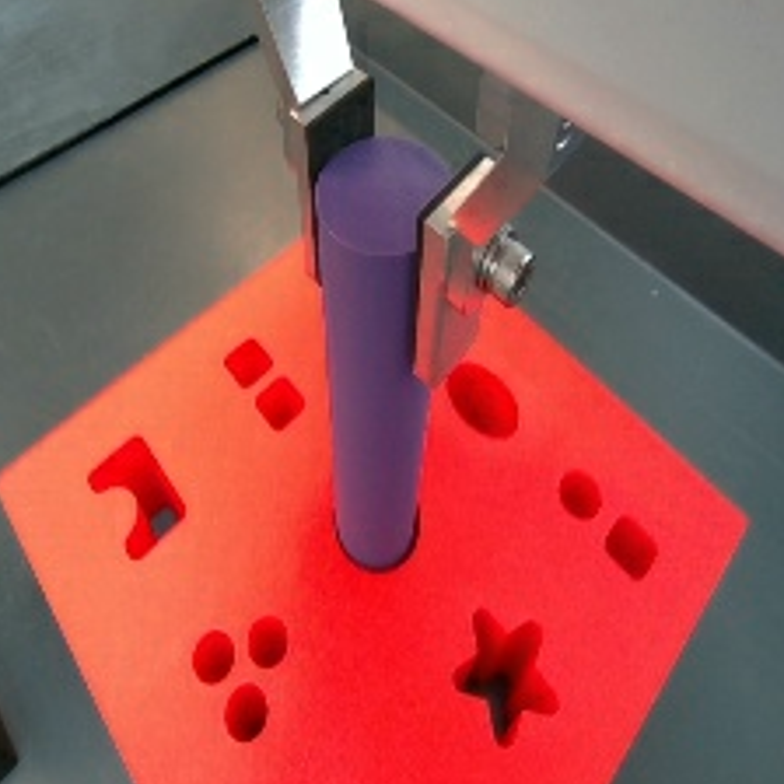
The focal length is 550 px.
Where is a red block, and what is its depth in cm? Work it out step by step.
Position in the image: (264, 691)
Endpoints: (134, 780), (616, 402)
Span in pixels = sqrt((616 - 134)^2 + (780 - 402)^2) = 613 px
Physical span: about 22.9 cm
Distance from the camera = focal length * physical span / span in pixels = 550 * 22.9 / 613 = 20.5 cm
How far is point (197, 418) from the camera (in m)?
0.246
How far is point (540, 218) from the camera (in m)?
0.388
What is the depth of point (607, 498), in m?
0.231
